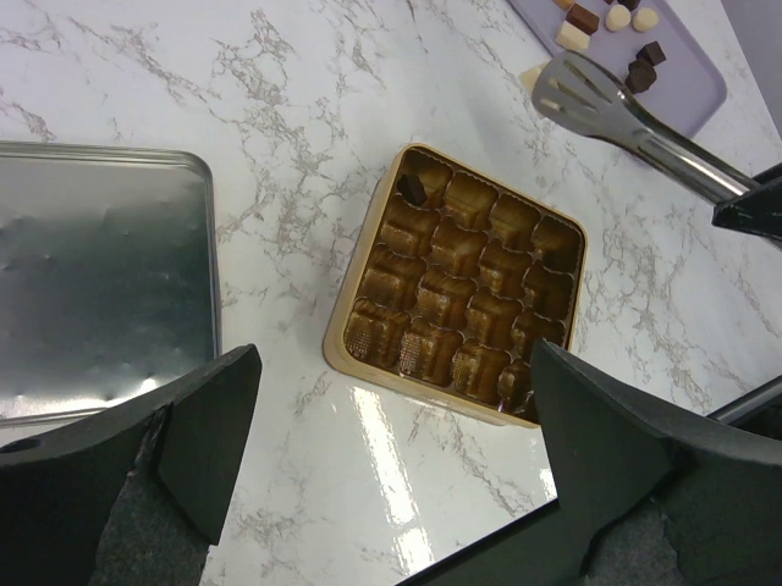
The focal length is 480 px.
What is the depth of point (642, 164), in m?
0.54
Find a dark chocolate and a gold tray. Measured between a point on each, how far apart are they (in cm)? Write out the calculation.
Dark chocolate: pixel (411, 188), depth: about 38.6 cm
Gold tray: pixel (460, 277), depth: about 38.9 cm
Offset in the image plane: about 8.2 cm
Depth offset = 38.9 - 38.6 = 0.3 cm
Distance = sqrt(offset in the image plane^2 + depth offset^2) = sqrt(8.2^2 + 0.3^2) = 8.2 cm
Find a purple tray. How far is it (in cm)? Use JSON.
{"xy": [688, 92], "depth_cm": 59.6}
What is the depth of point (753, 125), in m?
0.64
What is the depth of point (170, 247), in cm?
34.4
